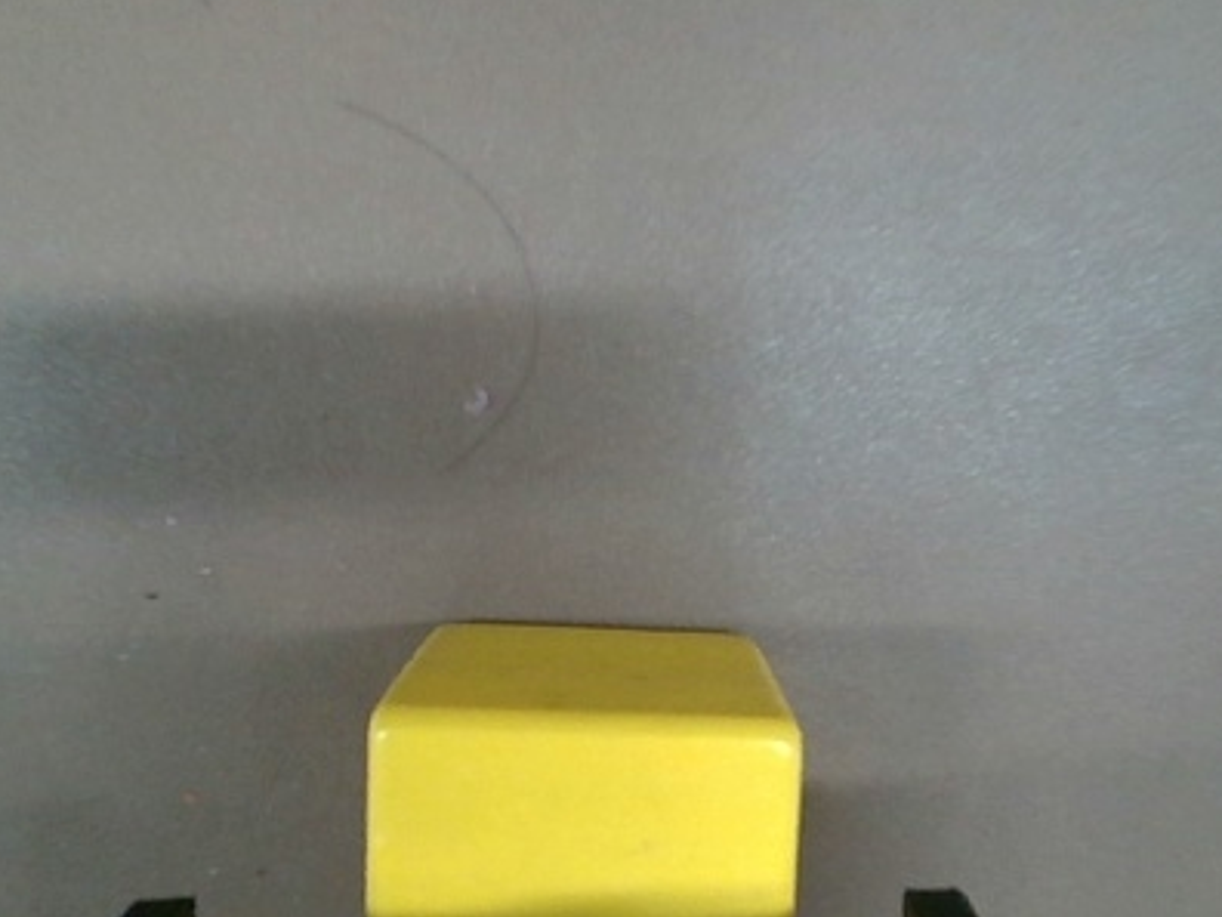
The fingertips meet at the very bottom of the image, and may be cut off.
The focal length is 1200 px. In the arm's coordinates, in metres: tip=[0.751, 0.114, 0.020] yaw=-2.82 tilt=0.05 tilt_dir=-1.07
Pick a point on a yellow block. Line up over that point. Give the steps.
Yellow block: at (584, 791)
Spot straight below the gripper: (552, 915)
Error right in the picture ≈ 0.006 m
Error up in the picture ≈ 0.027 m
Picture right, in the arm's axes = (cos(yaw), sin(yaw)) = (cos(-2.82), sin(-2.82)) = (-0.949, -0.316)
Picture up, in the arm's axes = (-sin(yaw), cos(yaw)) = (0.316, -0.949)
Move = error right × picture right + error up × picture up = 0.006 × (-0.949, -0.316) + 0.027 × (0.316, -0.949) = (0.003, -0.028) m
Goal = tip + move = (0.751, 0.114) + (0.003, -0.028) = (0.754, 0.086) m
Distance to move = √(0.003² + (-0.028)²) = 0.028 m
Lined up to begin with (within 0.02 m)? 0.028 ≥ 0.02, so no
